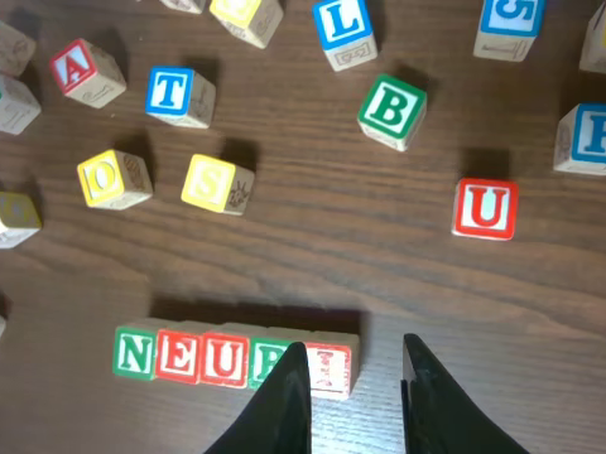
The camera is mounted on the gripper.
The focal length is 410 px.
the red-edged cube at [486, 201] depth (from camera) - 8.5 in
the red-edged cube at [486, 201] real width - 1.2 in
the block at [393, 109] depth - 9.0 in
